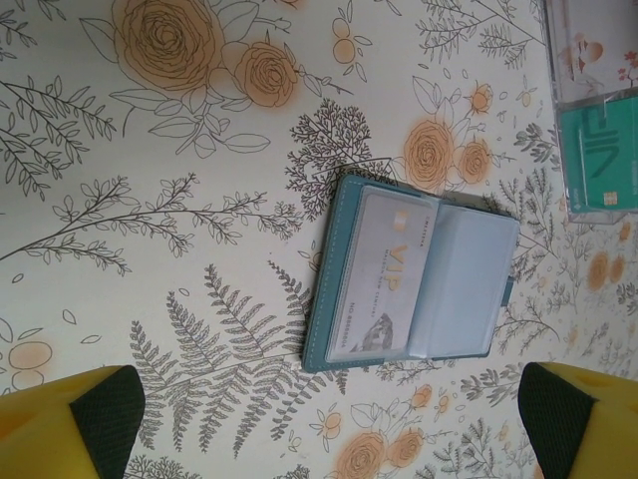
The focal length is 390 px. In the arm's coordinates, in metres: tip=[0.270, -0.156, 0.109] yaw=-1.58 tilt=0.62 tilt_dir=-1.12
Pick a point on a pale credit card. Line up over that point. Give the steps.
Pale credit card: at (395, 222)
Where the gripper would land: (212, 284)
Gap right in the image ≈ 0.097 m
Gap up in the image ≈ 0.021 m
Image right, in the arm's axes = (cos(yaw), sin(yaw)) = (cos(-1.58), sin(-1.58)) = (-0.009, -1.000)
Image up, in the arm's axes = (-sin(yaw), cos(yaw)) = (1.000, -0.009)
Move = gap right * image right + gap up * image up = 0.097 * (-0.009, -1.000) + 0.021 * (1.000, -0.009) = (0.020, -0.097) m
New position = tip + move = (0.270, -0.156) + (0.020, -0.097) = (0.290, -0.253) m
Length of the move = sqrt(0.020^2 + (-0.097)^2) = 0.099 m
Already lined up (within 0.02 m)? 0.099 >= 0.02, so no
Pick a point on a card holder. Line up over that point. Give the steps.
Card holder: at (469, 253)
Where the gripper would land: (212, 284)
Gap right in the image ≈ 0.156 m
Gap up in the image ≈ -0.004 m
Image right, in the arm's axes = (cos(yaw), sin(yaw)) = (cos(-1.58), sin(-1.58)) = (-0.009, -1.000)
Image up, in the arm's axes = (-sin(yaw), cos(yaw)) = (1.000, -0.009)
Move = gap right * image right + gap up * image up = 0.156 * (-0.009, -1.000) + (-0.004) * (1.000, -0.009) = (-0.005, -0.156) m
New position = tip + move = (0.270, -0.156) + (-0.005, -0.156) = (0.265, -0.312) m
Length of the move = sqrt((-0.005)^2 + (-0.156)^2) = 0.156 m
Already lined up (within 0.02 m)? 0.156 >= 0.02, so no
